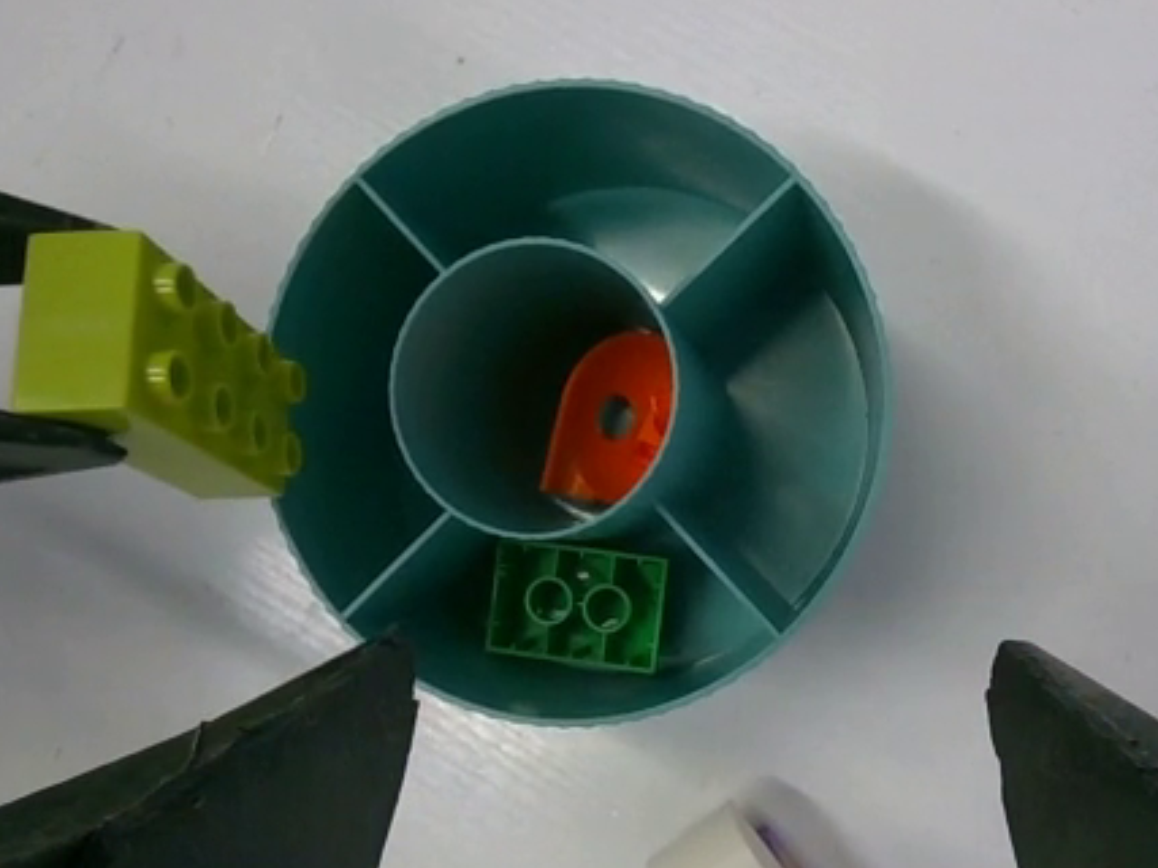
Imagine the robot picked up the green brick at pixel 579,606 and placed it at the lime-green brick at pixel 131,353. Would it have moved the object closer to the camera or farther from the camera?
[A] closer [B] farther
[A]
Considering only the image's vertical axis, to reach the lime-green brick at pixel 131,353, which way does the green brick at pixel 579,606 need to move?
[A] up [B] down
[A]
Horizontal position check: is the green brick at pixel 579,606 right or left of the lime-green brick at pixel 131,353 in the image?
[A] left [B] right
[B]
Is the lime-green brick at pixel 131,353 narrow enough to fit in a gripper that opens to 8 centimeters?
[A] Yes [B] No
[A]
